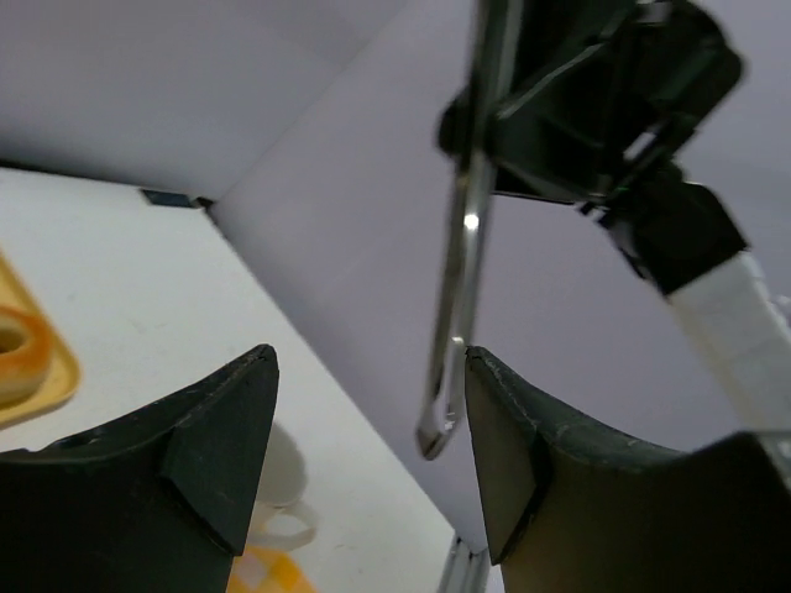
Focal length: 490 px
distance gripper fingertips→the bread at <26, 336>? Approximately 35.8 centimeters.
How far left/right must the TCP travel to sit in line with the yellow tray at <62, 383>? About 27.3 centimeters left.
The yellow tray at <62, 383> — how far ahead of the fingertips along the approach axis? Still 12.2 centimeters.
